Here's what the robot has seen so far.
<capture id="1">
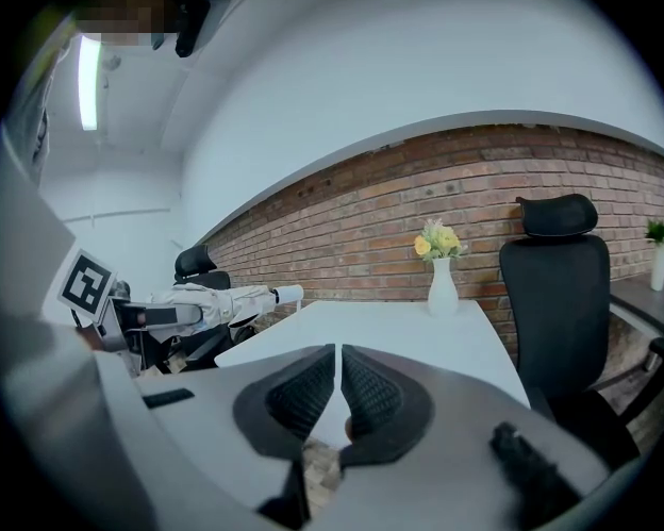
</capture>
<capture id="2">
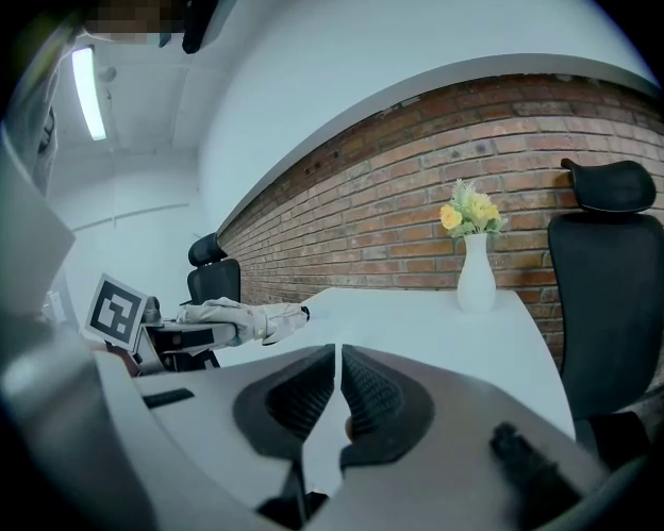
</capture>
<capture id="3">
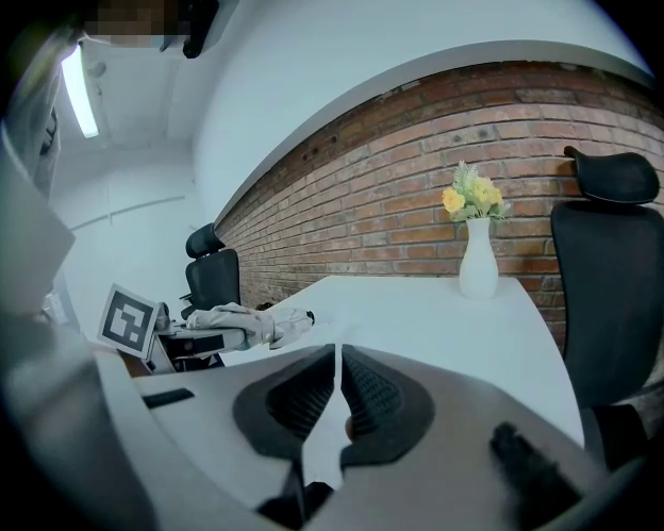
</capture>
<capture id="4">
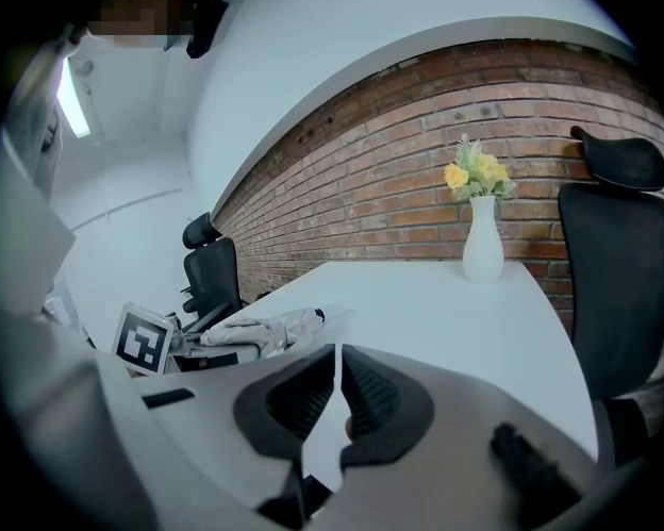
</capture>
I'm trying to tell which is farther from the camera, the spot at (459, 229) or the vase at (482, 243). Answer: the spot at (459, 229)
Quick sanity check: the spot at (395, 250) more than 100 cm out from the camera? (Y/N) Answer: N
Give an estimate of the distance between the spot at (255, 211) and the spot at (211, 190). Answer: ~78.3 cm
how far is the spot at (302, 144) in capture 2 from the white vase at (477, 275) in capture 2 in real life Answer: ~78.4 cm
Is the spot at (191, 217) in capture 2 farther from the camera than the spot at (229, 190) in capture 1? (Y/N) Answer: Y
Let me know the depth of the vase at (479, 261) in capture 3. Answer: ~30.6 cm
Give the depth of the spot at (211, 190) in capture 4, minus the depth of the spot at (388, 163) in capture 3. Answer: 88.2 cm
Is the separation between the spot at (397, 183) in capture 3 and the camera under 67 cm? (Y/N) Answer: Y
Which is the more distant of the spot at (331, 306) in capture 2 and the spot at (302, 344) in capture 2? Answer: the spot at (331, 306) in capture 2
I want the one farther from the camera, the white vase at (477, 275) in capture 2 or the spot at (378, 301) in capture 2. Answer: the spot at (378, 301) in capture 2
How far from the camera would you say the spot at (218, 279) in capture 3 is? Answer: ~88.5 cm
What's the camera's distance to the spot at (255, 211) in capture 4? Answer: ~118.4 cm
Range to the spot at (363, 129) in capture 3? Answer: ~51.3 cm
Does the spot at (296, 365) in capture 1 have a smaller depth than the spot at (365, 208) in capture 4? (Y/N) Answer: Y
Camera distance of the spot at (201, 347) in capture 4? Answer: ~17.2 cm
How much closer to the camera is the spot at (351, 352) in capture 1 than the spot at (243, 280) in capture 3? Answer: 186.1 cm
